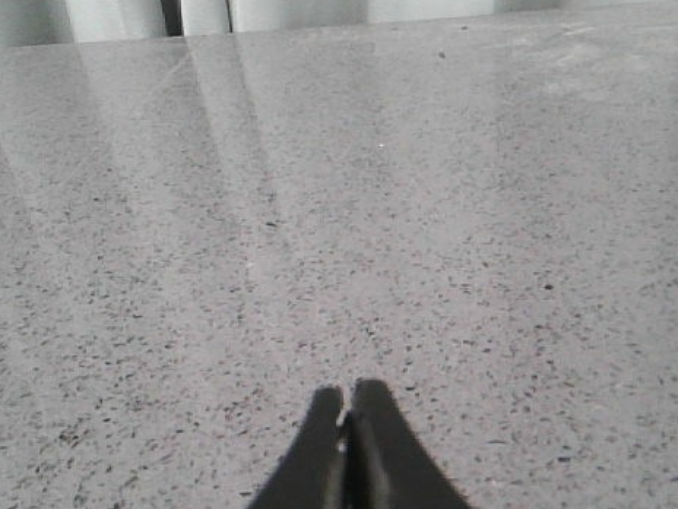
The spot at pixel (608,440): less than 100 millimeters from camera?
nope

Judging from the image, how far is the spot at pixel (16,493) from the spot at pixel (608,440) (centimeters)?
16.4 centimeters

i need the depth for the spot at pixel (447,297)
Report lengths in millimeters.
263 millimeters

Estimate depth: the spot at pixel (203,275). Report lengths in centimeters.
29.2 centimeters

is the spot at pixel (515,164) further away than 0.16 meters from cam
yep

